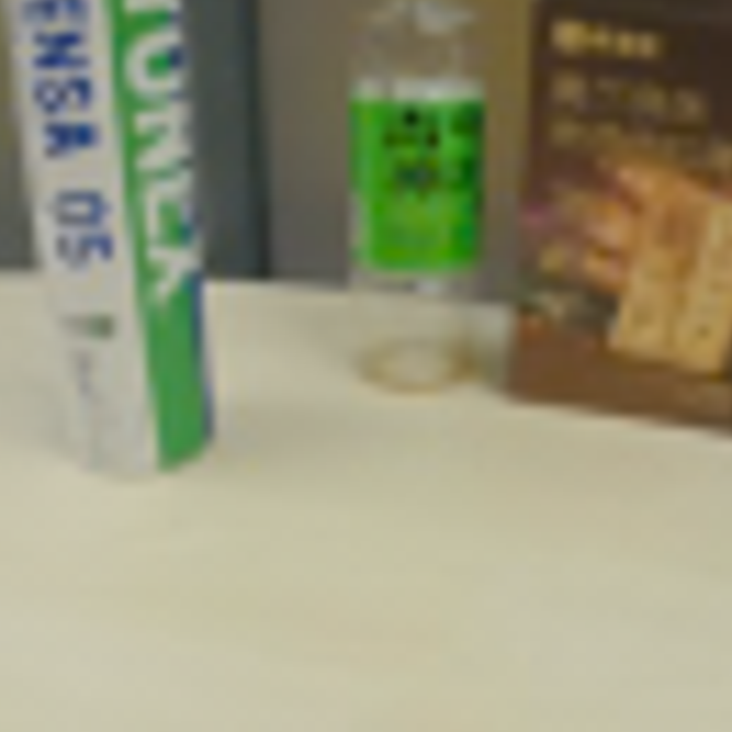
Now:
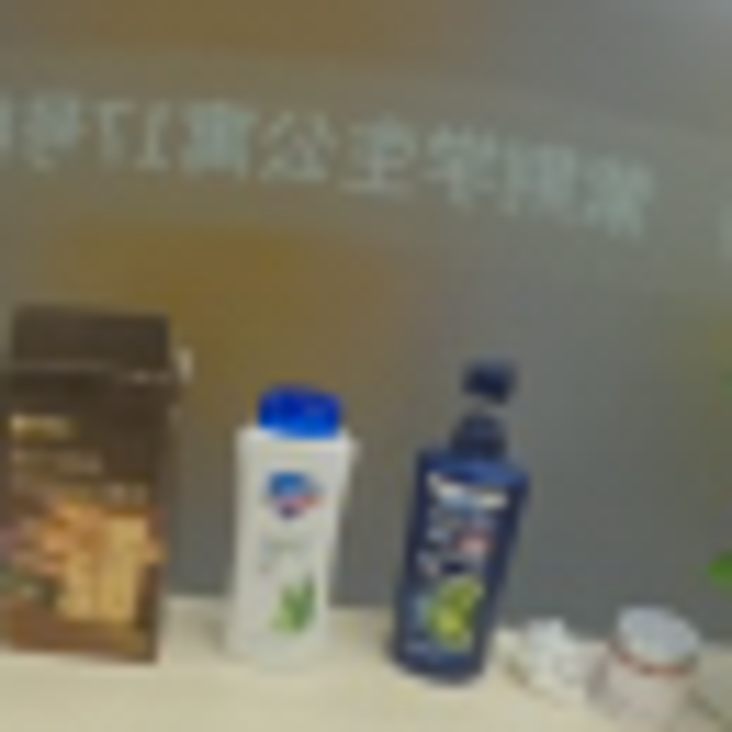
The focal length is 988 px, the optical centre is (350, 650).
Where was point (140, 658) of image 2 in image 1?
[722, 426]
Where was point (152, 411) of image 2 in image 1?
out of view
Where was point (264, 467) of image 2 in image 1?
out of view
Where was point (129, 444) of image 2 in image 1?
out of view
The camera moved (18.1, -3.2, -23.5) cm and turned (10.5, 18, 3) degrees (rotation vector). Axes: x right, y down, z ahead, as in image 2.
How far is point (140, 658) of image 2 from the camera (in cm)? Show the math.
In image 1: (722, 426)
Lens distortion: too large to triangulate
Depth by eye ≈ 71.5 cm
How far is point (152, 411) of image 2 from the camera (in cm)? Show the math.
In image 1: out of view, so can't triangulate
Depth by eye ≈ 61.9 cm
